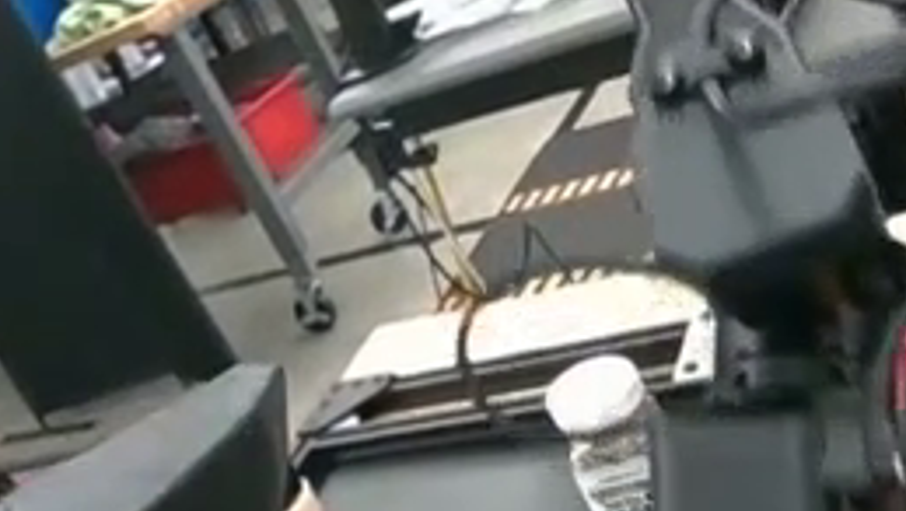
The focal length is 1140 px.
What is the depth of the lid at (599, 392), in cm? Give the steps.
Actual size ≈ 4.5 cm
Edge pixels: (555, 415), (639, 373)
Size in pixels = √((639 − 555)² + (415 − 373)²) = 94 px
Distance from the camera = focal length × actual size / size in pixels = 1140 × 4.5 / 94 = 54.6 cm
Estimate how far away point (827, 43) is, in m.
0.93
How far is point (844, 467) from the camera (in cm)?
30.4
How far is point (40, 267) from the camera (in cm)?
322.3
